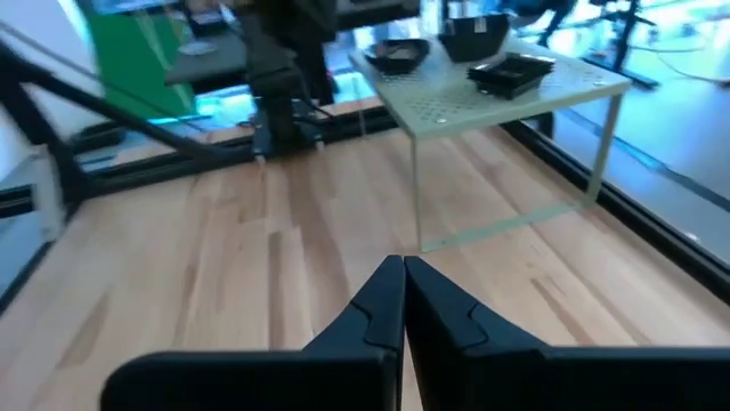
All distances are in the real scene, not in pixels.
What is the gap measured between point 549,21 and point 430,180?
10.538 ft

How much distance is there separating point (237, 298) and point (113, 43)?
10.493 feet

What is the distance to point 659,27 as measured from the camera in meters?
3.252

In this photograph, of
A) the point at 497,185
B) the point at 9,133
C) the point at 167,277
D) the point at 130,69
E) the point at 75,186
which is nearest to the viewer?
the point at 167,277

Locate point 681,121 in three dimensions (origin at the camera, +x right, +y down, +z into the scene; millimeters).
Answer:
(1859, -518, 2205)

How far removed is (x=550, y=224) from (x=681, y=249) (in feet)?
0.398

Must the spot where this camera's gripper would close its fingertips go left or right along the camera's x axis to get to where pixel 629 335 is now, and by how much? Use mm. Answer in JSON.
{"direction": "right", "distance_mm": 209}

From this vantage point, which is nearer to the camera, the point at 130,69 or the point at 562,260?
the point at 562,260

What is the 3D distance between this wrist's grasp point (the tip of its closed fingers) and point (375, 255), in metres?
0.324

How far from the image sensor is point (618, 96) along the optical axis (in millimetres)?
377

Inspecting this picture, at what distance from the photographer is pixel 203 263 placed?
1.500 ft

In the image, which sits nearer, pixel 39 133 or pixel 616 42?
pixel 39 133

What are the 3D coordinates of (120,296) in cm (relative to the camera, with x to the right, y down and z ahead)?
(-29.6, 10.4, 43.1)

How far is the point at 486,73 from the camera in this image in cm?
36.2

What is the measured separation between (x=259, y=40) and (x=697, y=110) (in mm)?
2785

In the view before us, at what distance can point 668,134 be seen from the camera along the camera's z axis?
2.115 m

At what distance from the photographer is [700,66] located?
8.833ft

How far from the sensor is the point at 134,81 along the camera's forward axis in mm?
2813

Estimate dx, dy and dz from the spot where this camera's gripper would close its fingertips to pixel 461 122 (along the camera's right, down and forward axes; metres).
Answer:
(0.071, -0.097, 0.232)

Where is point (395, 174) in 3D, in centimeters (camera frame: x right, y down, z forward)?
(3.5, -5.1, 56.3)

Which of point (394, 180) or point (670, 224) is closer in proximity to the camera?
point (670, 224)

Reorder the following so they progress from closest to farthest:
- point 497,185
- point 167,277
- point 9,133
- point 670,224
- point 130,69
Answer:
1. point 670,224
2. point 167,277
3. point 497,185
4. point 9,133
5. point 130,69

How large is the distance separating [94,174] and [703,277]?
85.5 centimetres

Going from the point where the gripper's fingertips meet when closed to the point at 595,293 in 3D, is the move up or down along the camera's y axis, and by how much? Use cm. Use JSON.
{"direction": "down", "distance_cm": 6.4}

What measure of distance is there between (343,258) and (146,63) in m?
3.060

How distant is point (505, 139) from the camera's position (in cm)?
59.9

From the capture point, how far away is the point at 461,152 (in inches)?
23.06
